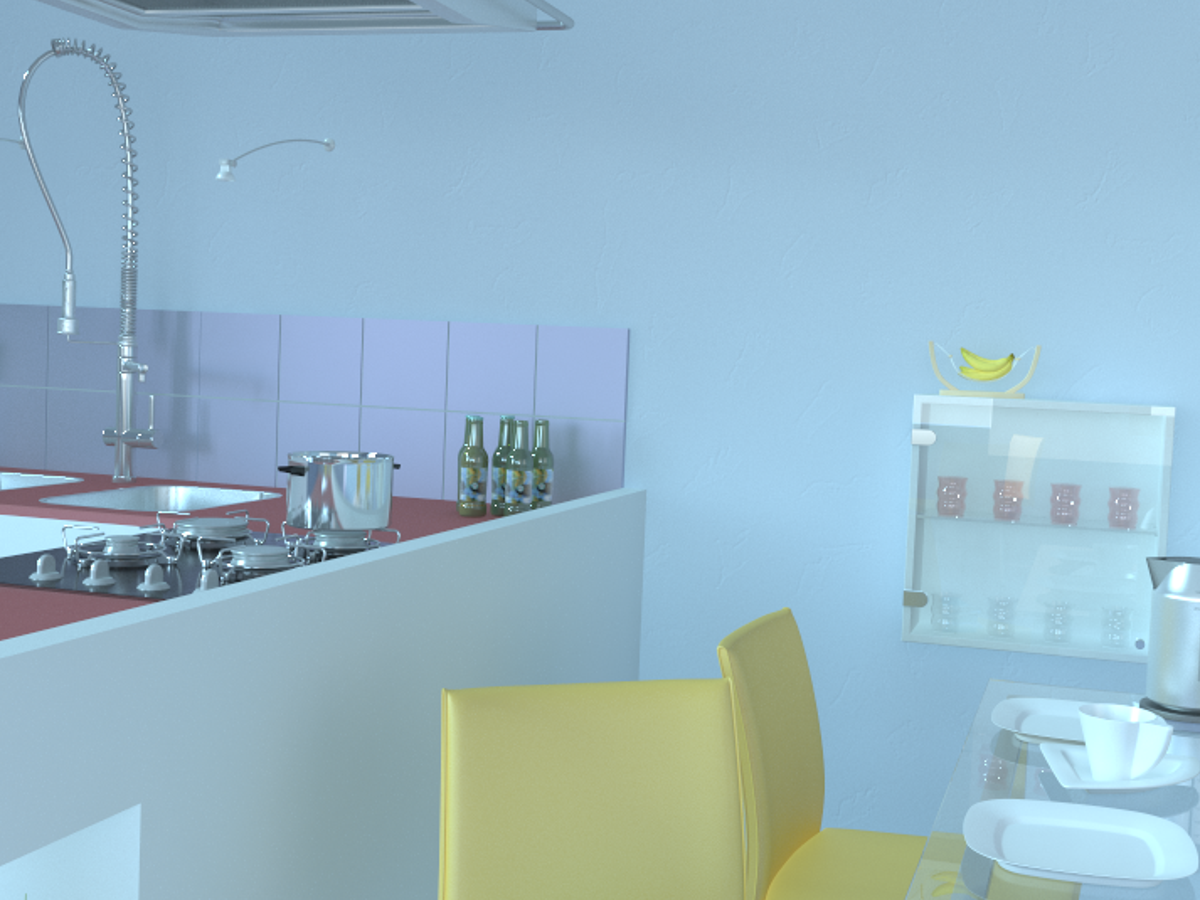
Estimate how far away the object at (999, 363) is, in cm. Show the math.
Edges: (929, 359), (1038, 363)
True size ≈ 20.1 cm
Size in pixels = √((1038 - 929)² + (363 - 359)²) = 109 px
Focal length ≈ 1490 px
Distance from the camera = focal length × true size / size in pixels = 1490 × 20.1 / 109 = 274.8 cm
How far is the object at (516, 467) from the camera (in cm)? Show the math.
Edges: (515, 420), (514, 513)
True size ≈ 17.7 cm
Size in pixels = √((515 - 514)² + (513 - 420)²) = 93 px
Distance from the camera = focal length × true size / size in pixels = 1490 × 17.7 / 93 = 283.6 cm
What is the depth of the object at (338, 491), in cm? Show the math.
Edges: (278, 468), (398, 468)
True size ≈ 18.1 cm
Size in pixels = 398 - 278 = 120 px
Distance from the camera = focal length × true size / size in pixels = 1490 × 18.1 / 120 = 224.7 cm
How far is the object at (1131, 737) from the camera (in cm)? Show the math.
Edges: (1083, 732), (1172, 732)
True size ≈ 10.6 cm
Size in pixels = 1172 - 1083 = 89 px
Distance from the camera = focal length × true size / size in pixels = 1490 × 10.6 / 89 = 177.5 cm
